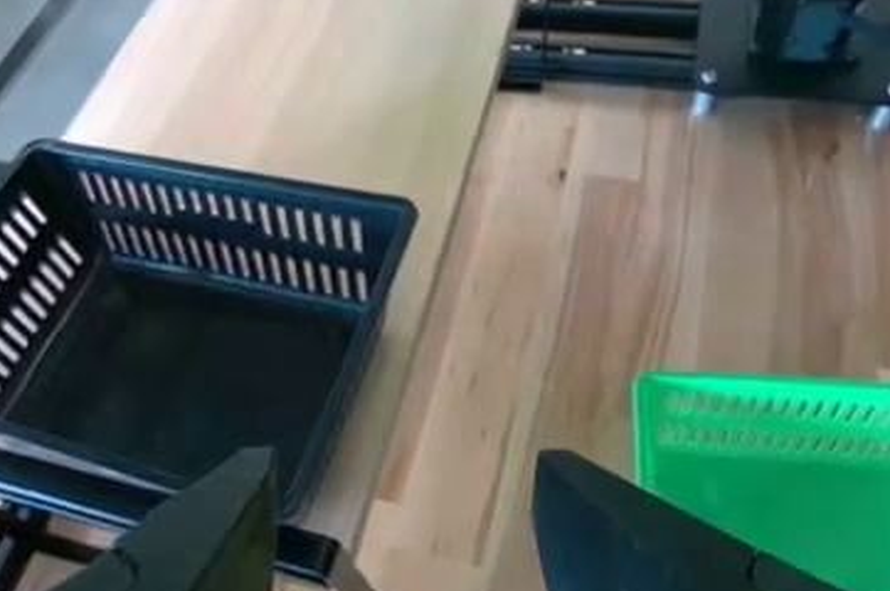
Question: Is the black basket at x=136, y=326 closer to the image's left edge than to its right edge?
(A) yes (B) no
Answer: A

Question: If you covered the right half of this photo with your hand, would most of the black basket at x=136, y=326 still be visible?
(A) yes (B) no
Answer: A

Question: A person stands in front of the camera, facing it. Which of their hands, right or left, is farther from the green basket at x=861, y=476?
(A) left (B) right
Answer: B

